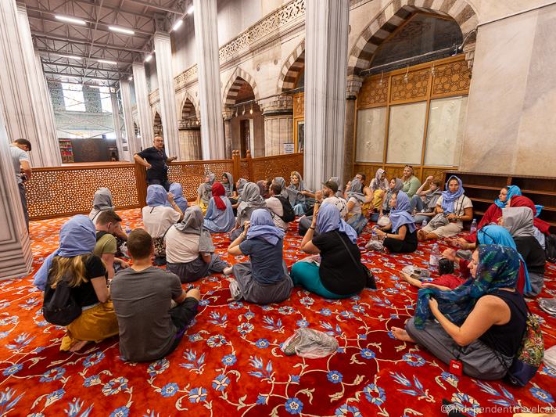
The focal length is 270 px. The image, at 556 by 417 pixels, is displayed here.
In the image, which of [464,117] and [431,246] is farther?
[464,117]

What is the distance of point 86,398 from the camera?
1.45 m

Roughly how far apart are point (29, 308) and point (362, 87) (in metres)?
7.61

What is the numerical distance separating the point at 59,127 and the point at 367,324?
26.4 metres

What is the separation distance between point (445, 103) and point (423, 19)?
2.10 metres

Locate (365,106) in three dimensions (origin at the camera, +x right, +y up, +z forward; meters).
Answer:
(2.25, 2.65, 7.14)

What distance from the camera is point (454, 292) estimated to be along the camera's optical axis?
1674 millimetres

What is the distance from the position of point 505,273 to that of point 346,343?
1035mm

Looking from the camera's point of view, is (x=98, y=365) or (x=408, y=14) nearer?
(x=98, y=365)

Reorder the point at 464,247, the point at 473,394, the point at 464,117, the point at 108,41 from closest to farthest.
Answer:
1. the point at 473,394
2. the point at 464,247
3. the point at 464,117
4. the point at 108,41

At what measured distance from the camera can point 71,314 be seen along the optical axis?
1.64 m

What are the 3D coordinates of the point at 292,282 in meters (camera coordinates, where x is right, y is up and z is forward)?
(0.12, -0.68, 2.49)

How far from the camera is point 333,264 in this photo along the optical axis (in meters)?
2.34

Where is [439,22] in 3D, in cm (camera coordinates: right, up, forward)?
(355, 409, 612)

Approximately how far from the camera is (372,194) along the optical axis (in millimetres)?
5011

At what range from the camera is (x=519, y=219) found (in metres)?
2.58

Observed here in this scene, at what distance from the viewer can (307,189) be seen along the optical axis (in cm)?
629

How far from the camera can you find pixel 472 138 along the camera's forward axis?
4.93 metres

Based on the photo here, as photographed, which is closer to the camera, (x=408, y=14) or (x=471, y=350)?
(x=471, y=350)

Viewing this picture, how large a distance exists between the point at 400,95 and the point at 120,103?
22.6 meters

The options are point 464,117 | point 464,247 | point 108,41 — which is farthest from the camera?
point 108,41

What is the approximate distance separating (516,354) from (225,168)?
5.90m

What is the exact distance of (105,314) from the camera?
5.88ft
